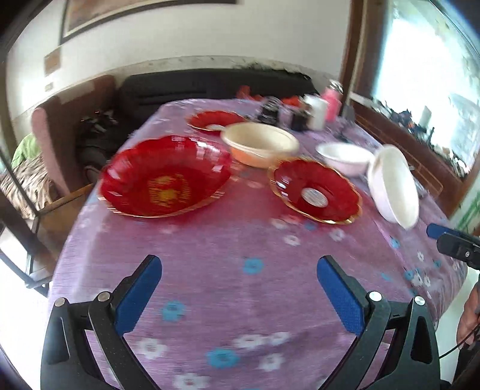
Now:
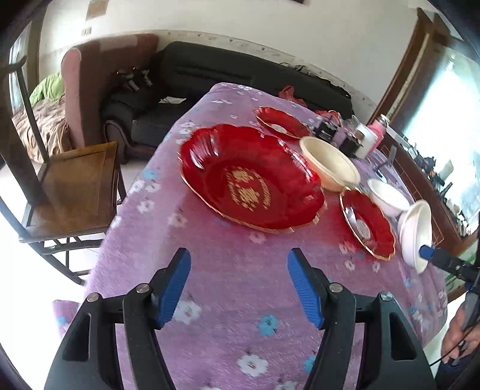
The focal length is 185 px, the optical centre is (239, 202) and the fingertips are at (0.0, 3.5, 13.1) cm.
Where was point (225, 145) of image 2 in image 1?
[144, 159]
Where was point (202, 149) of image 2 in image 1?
[124, 168]
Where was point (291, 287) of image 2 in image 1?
[205, 273]
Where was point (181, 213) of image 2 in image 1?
[106, 223]
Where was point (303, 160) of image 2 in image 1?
[216, 145]
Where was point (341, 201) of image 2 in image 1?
[271, 174]
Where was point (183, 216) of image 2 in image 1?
[107, 225]
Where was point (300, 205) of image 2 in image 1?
[208, 186]
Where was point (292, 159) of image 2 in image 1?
[196, 148]
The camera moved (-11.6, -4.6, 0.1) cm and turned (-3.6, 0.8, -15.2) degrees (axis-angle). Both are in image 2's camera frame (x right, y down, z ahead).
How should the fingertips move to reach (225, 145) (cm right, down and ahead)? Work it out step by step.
In image 1: (144, 159)
Lens distortion: too large to triangulate
Depth ≈ 27.5 cm
Right of the camera ≈ -2.2 cm
Down from the camera ≈ -8.8 cm
Offset = (right, down, depth) - fingertips = (-2.2, -8.8, 27.5) - (0.0, 3.5, 13.1) = (-2.2, -12.3, 14.4) cm
Is that point where the fingertips would close? no
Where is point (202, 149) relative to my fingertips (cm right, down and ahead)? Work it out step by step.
In image 1: (124, 168)
Lens distortion: too large to triangulate
Depth ≈ 24.7 cm
Right of the camera ≈ -5.1 cm
Down from the camera ≈ -7.4 cm
Offset = (right, down, depth) - fingertips = (-5.1, -7.4, 24.7) - (0.0, 3.5, 13.1) = (-5.1, -10.9, 11.6) cm
Is that point where the fingertips would close? no
